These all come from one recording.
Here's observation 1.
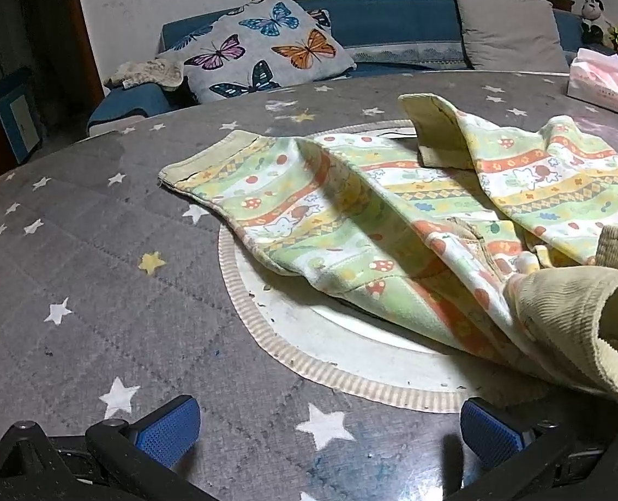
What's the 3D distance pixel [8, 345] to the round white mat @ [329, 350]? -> 8.8 inches or so.
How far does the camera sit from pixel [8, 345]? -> Somewhere near 8.7 inches.
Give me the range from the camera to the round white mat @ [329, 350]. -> Its depth is about 7.8 inches.
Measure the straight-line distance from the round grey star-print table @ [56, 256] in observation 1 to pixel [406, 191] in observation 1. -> About 11.3 inches apart.
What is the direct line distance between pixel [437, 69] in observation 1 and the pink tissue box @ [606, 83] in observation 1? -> It's about 57.7 inches.
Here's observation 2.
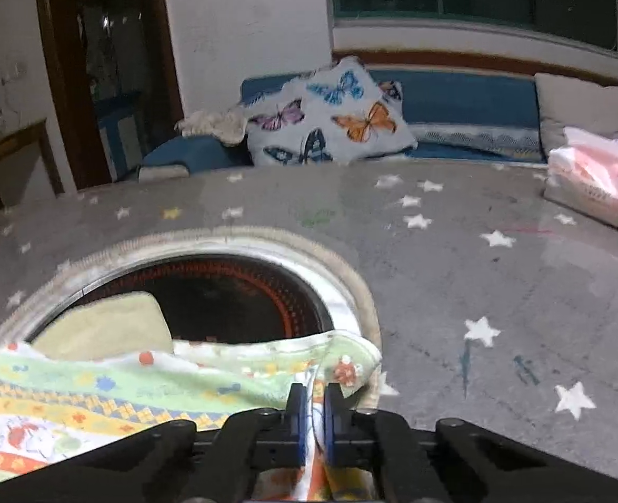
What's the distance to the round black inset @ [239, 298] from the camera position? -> Somewhere near 10.5 inches.
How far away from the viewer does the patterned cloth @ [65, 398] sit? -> Roughly 6.3 inches.
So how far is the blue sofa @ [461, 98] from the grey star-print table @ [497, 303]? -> It's about 65.0 inches.
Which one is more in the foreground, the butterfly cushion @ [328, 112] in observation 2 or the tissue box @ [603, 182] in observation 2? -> The tissue box is closest.
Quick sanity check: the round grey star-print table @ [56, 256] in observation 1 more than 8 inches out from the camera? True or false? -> True.
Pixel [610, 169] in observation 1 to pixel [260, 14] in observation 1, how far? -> My estimate is 58.7 inches.
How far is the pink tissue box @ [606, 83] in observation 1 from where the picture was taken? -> 17.4 inches or so.
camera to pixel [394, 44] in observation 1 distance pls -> 68.0 inches.
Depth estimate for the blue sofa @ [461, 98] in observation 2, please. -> Around 62.8 inches.
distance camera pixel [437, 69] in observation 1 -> Maybe 69.1 inches.
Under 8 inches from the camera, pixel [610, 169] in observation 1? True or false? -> False.
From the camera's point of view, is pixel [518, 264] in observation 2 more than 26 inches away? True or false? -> False.
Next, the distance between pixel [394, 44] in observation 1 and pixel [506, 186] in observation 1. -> Best guess: 68.6 inches.
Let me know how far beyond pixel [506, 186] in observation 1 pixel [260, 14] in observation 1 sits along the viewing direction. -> by 44.9 inches
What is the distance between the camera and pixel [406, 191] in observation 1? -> That's 11.8 inches.
